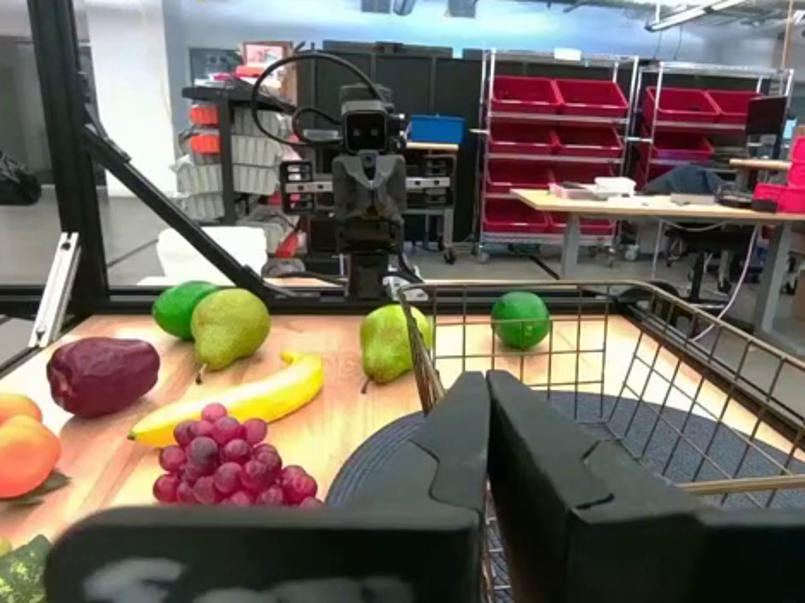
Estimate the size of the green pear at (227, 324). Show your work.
True span: about 7.7 cm
Edge pixels: (196, 341), (265, 306)
Span in pixels = sqrt((265 - 196)^2 + (341 - 306)^2) = 77 px
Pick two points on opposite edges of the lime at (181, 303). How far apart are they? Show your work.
True span: about 6.6 cm
Edge pixels: (166, 332), (194, 280)
Span in pixels = sqrt((194 - 166)^2 + (332 - 280)^2) = 59 px
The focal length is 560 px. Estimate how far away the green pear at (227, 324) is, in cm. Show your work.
Depth = focal length * true span / span in pixels = 560 * 7.7 / 77 = 56.0 cm
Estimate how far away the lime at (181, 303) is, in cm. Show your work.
Depth = focal length * true span / span in pixels = 560 * 6.6 / 59 = 62.6 cm
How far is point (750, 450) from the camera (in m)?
0.456
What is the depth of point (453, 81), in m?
4.577
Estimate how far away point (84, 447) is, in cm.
42.9
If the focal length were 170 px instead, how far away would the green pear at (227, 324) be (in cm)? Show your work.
Depth = focal length * true span / span in pixels = 170 * 7.7 / 77 = 17.0 cm
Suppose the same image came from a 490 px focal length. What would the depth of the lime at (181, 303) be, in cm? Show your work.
Depth = focal length * true span / span in pixels = 490 * 6.6 / 59 = 54.8 cm
